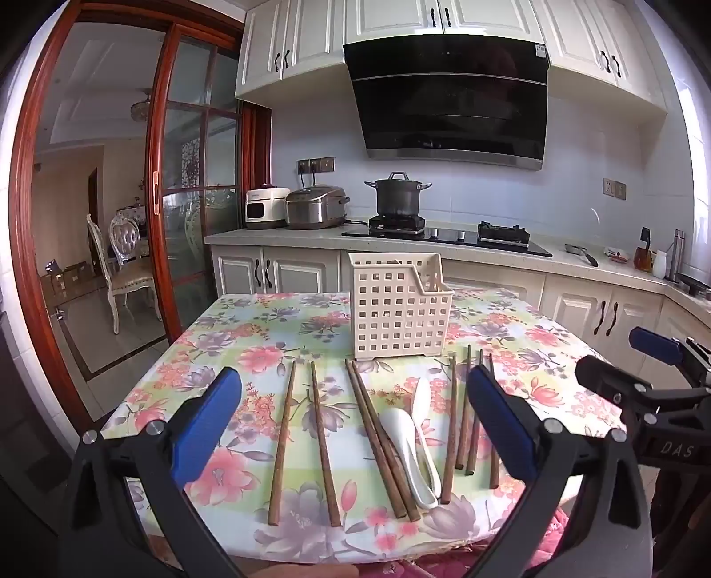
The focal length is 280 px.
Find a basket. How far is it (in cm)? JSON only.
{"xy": [401, 302], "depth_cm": 38.0}
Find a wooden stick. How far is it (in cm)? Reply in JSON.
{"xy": [396, 500], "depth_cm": 18.5}
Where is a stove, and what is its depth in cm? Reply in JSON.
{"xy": [514, 239], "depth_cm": 94.8}
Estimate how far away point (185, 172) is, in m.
1.219
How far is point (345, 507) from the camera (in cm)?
18.4
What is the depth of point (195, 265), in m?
1.434
